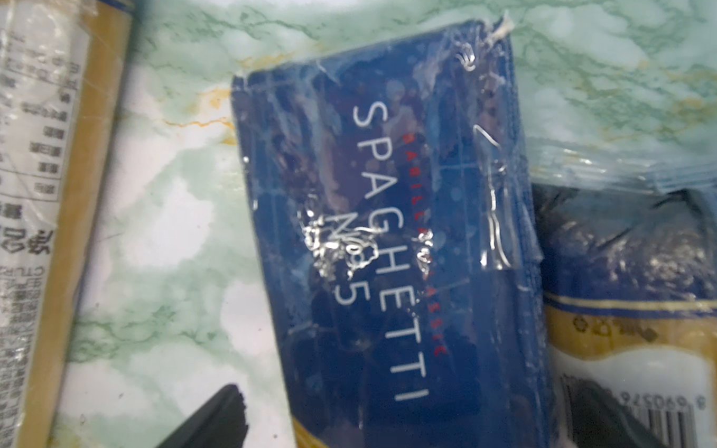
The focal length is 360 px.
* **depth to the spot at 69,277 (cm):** 13.8
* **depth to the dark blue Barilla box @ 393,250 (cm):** 8.7
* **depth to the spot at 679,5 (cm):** 9.1
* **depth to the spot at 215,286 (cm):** 14.2
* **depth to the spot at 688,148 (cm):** 9.6
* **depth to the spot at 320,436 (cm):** 9.6
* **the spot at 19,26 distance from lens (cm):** 11.6
